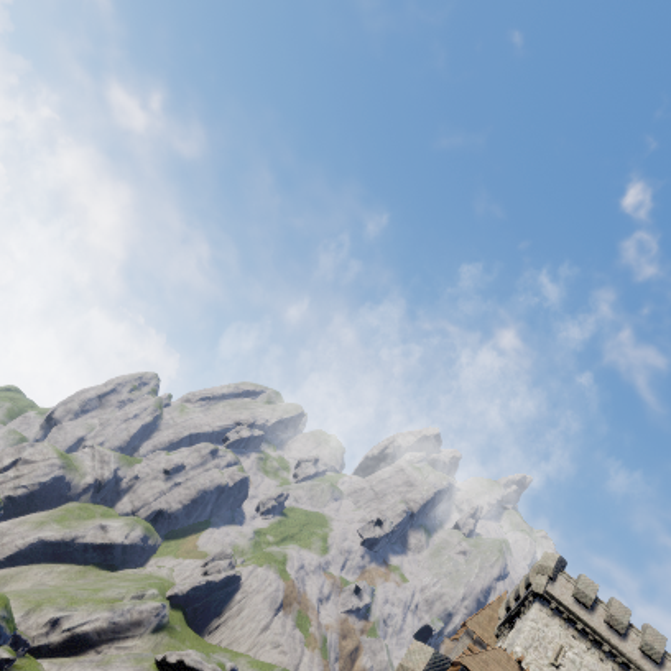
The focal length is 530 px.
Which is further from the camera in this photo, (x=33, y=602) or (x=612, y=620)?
(x=33, y=602)

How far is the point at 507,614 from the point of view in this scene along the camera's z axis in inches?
1798

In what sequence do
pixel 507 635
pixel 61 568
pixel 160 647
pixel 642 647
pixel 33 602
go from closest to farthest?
pixel 642 647 → pixel 507 635 → pixel 33 602 → pixel 160 647 → pixel 61 568

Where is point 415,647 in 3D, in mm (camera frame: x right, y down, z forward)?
(3939, 13831, 25381)

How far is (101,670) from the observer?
62.7 meters

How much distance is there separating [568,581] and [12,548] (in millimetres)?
74765

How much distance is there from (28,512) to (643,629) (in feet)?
281

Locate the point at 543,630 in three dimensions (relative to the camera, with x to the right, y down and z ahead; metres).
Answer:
(14.86, 20.16, 37.70)

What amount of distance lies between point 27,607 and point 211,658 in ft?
69.9

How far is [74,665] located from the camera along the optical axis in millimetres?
63476

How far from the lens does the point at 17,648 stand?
6107 centimetres

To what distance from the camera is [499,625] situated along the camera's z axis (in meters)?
46.3

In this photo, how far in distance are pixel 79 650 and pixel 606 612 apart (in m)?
59.3

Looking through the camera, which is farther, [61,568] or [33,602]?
[61,568]

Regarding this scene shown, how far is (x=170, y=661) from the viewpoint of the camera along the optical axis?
62932mm

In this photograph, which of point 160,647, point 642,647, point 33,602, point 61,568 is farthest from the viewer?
point 61,568

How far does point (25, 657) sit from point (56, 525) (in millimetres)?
27003

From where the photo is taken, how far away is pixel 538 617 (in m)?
38.2

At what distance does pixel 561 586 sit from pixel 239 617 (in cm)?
6194

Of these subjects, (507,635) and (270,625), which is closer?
(507,635)

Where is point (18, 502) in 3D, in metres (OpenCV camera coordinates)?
(-45.89, 23.84, 88.67)

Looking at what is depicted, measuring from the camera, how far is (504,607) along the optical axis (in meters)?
47.9

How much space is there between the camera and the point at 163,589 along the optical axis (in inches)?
3251
